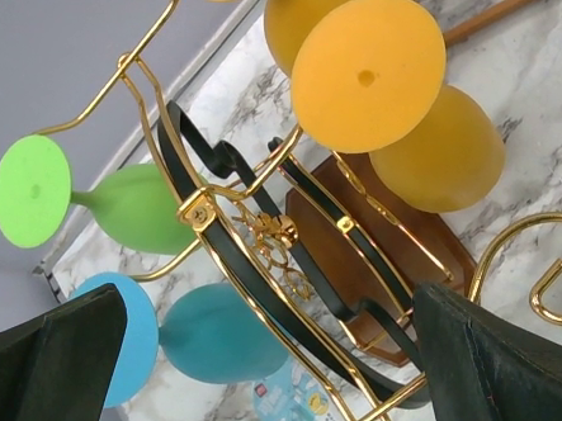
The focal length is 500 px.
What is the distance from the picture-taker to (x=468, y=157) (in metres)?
0.299

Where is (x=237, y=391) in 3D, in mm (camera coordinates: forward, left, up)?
(540, 47, -199)

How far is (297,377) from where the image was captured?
0.507m

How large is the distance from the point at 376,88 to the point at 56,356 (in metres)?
0.175

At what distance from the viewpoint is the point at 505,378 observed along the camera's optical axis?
0.087 m

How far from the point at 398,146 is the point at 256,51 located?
14.77 inches

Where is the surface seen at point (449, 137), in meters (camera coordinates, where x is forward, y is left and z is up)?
(0.285, -0.097, 0.042)

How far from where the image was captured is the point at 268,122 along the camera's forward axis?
23.16 inches

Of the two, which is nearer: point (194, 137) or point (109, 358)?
point (109, 358)

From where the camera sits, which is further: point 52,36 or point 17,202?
point 52,36

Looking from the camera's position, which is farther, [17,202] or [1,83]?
[1,83]

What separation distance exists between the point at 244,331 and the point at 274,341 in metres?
0.035

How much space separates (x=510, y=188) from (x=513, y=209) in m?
0.020

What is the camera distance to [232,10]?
2.121 ft

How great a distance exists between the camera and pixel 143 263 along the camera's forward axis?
0.639m

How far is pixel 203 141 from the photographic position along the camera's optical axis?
12.12 inches

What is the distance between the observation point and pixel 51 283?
2.410 feet

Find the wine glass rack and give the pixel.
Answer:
(250,226)
